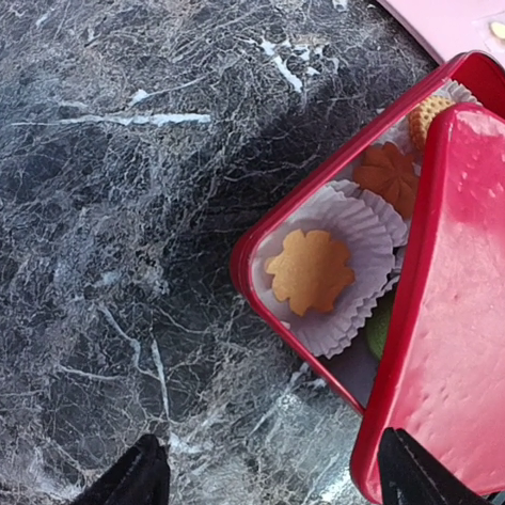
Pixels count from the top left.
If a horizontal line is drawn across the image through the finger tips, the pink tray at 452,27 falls above it.
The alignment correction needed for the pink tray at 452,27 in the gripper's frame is 0.133 metres right and 0.157 metres up.
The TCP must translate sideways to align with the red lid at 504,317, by 0.103 metres right.
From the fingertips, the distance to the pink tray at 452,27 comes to 0.286 metres.
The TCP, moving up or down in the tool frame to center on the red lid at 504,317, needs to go 0.007 metres up.
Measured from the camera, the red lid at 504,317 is 0.137 metres away.
